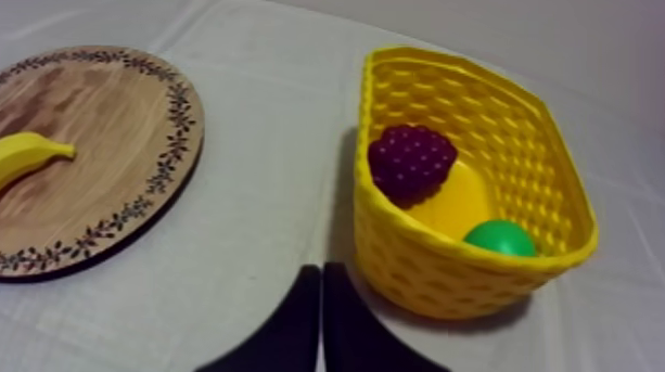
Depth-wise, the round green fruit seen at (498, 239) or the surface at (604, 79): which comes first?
The round green fruit seen at (498, 239).
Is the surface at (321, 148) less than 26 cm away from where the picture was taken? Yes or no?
No.
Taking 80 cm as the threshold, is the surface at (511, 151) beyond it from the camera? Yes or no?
No.
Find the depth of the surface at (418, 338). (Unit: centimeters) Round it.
29 cm.
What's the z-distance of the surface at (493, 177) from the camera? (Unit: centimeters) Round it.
40 cm.
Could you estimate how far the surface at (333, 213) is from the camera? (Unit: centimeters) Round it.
35 cm.
